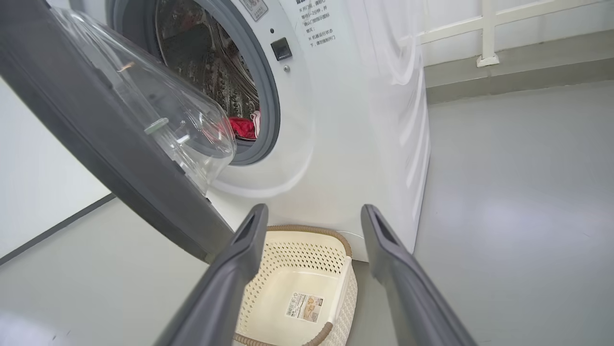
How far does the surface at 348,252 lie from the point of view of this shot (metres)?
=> 0.443
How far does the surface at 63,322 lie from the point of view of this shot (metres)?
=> 0.868
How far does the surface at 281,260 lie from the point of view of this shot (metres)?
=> 0.635
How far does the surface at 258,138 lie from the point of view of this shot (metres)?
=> 0.422
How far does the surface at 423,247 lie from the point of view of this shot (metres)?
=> 0.550
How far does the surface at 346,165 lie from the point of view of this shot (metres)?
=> 0.359
